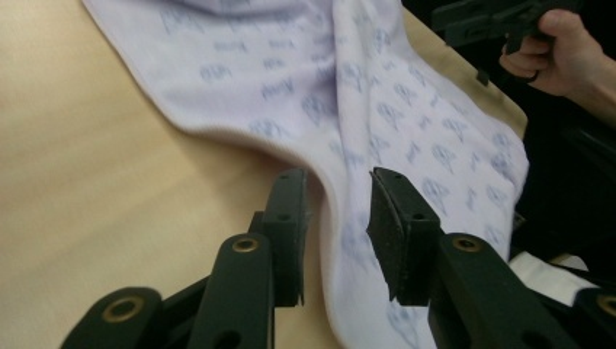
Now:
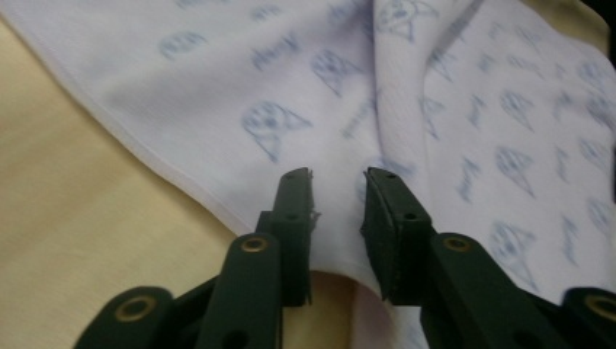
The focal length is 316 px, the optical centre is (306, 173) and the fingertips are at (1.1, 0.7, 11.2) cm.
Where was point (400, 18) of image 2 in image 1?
[351, 77]
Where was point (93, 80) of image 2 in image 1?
[156, 82]
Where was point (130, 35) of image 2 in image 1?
[182, 59]
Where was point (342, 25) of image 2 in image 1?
[324, 82]
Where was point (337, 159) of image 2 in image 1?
[317, 171]
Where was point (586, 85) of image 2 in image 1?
[497, 149]
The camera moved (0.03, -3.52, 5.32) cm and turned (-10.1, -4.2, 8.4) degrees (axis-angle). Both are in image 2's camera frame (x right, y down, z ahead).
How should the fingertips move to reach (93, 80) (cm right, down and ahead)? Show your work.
Same point in image 1: (156, 82)
Lens distortion: small
Without the rotation = (156, 82) rotated by (10.1, 4.2, -8.4) degrees = (159, 45)
Shift in x = 159 - 93 = 66 px
Pixels from centre = 159 - 306 = -147 px
Depth = (focal length · move right - pixels from centre · move ahead) / shift = (316 · 0.03 - (-147) · 5.32) / 66 = (9.48 - (-782.04)) / 66 = 791.52 / 66 = 12.0 cm
Right of the camera = (x - centre x) · depth / focal length = (93 - 306) · 12.0 / 316 = -8.1 cm
Down from the camera = (y - centre y) · depth / focal length = (80 - 173) · 12.0 / 316 = -3.5 cm
Offset = (right, down, depth) - fingertips = (-8.1, -3.5, 12.0) - (1.1, 0.7, 11.2) = (-9.2, -4.2, 0.8) cm
If I closed now, would that point be between the fingertips? no
